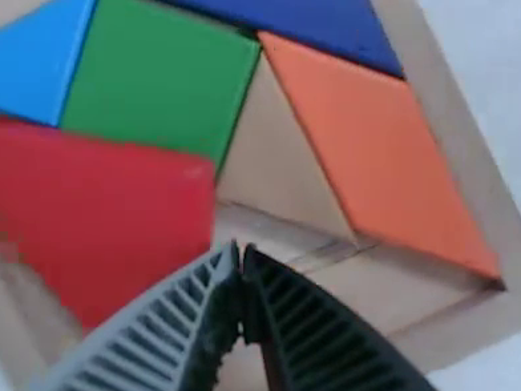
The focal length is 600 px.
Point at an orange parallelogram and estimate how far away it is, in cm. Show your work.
Position in the image: (380, 150)
Edges: (329, 180), (429, 130)
Apparent span = √((429 - 329)² + (180 - 130)²) = 112 px
True span ≈ 2.4 cm
Depth = focal length × true span / apparent span = 600 × 2.4 / 112 = 12.9 cm
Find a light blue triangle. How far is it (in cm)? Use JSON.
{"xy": [15, 64], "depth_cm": 12.6}
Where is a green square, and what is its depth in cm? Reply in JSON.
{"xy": [157, 77], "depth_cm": 12.7}
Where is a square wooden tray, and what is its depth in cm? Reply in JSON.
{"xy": [443, 104], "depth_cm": 13.0}
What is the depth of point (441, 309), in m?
0.14
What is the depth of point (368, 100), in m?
0.13
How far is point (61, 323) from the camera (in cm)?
13.6
